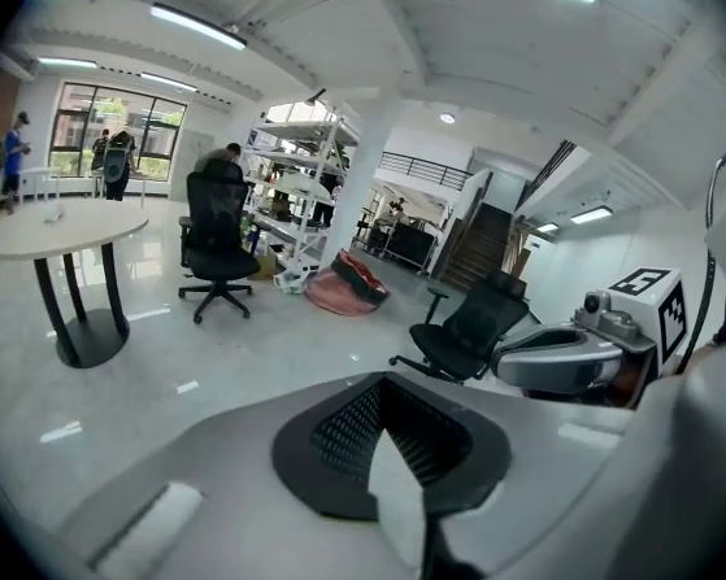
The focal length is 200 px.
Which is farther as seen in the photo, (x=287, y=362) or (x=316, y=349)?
(x=316, y=349)

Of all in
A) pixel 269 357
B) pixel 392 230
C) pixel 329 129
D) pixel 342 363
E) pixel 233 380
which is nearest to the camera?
pixel 233 380

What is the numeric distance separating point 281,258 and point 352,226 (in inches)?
38.24

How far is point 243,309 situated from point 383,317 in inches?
58.29

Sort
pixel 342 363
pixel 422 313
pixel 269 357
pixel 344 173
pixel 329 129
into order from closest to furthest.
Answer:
pixel 269 357
pixel 342 363
pixel 329 129
pixel 344 173
pixel 422 313

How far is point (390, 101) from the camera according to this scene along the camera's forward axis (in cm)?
172.7

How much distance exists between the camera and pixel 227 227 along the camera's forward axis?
1.420 meters

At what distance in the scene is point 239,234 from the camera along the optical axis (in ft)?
5.054

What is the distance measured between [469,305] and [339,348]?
1064 mm

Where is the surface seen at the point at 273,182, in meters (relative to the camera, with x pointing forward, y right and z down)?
(2.312, -1.223, -1.430)

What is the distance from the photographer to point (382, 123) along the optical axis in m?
1.854

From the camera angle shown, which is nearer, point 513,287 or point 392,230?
point 513,287

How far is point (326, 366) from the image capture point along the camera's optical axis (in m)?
1.382

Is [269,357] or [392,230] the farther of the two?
[392,230]

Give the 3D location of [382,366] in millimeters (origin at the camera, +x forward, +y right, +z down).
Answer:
(1570, 156, 637)

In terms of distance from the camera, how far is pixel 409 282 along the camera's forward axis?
356.0cm

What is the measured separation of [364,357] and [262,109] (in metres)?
7.476

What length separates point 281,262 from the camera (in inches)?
87.70

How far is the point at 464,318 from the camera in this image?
126.7cm

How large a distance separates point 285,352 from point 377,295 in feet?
3.660

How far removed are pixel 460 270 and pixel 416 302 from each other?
174.8 cm

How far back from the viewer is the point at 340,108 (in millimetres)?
1701

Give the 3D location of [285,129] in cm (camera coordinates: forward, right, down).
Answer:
(211.4, -110.2, -217.5)
